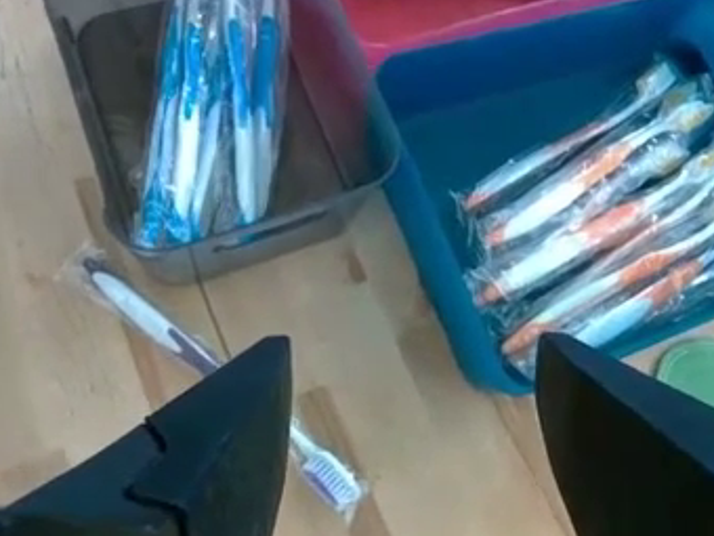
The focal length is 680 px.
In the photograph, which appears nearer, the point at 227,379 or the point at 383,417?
the point at 227,379

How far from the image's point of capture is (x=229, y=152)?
351 millimetres

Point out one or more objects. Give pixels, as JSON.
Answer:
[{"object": "smoky clear tray", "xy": [95, 36]}]

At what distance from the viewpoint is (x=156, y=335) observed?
13.79 inches

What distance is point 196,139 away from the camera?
0.339m

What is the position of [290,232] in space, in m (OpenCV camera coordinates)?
(-0.033, -0.018, 0.341)

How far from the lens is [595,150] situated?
0.410m

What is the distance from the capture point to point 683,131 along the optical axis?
1.359ft

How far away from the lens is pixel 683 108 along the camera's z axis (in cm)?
41.8

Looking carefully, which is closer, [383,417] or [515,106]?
[383,417]

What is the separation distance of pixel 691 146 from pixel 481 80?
13.8cm

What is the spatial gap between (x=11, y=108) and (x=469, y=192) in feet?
0.863

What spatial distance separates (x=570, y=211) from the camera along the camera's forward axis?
0.380m

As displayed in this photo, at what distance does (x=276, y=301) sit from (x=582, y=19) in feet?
0.781

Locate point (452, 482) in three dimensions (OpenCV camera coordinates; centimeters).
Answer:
(5.0, 11.1, 35.7)

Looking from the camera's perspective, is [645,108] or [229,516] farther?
[645,108]

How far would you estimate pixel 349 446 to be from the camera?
35.5 cm

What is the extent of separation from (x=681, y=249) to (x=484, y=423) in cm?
15.1
